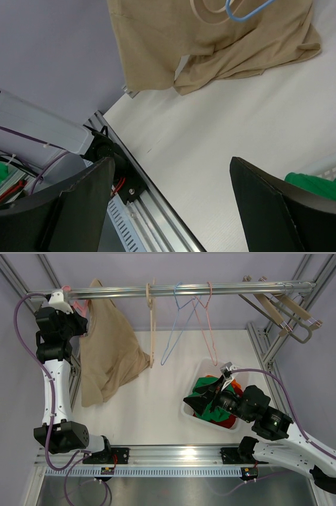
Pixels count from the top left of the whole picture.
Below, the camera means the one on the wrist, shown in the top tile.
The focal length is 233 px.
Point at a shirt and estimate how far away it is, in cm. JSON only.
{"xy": [213, 34], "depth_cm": 63.4}
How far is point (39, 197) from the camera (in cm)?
8.4
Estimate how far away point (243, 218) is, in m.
0.124
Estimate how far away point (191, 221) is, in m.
0.452
